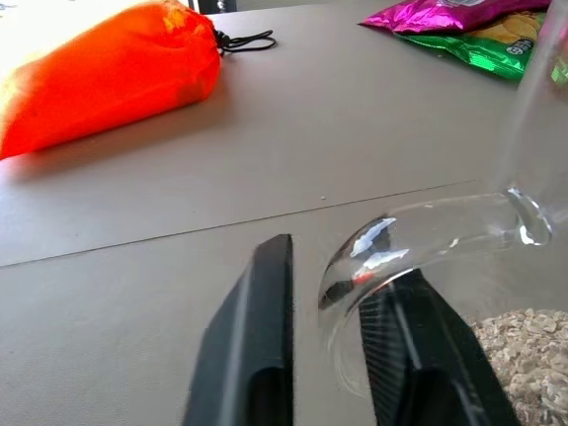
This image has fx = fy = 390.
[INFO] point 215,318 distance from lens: 0.072 metres
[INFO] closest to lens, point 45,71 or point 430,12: point 45,71
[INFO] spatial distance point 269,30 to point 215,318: 0.456 metres
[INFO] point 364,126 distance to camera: 0.282 metres
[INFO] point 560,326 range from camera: 0.147 metres
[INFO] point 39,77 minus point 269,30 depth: -0.196 metres
